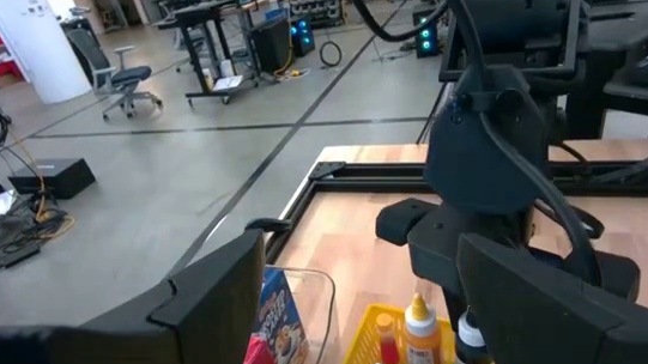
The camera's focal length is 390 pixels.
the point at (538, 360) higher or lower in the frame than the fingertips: Lower.
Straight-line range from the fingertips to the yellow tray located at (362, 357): 31.7 cm.
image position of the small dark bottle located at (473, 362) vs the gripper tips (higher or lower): Lower.
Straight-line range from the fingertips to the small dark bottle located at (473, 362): 28.1 cm.
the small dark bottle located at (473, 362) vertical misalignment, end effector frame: 20.2 cm down.
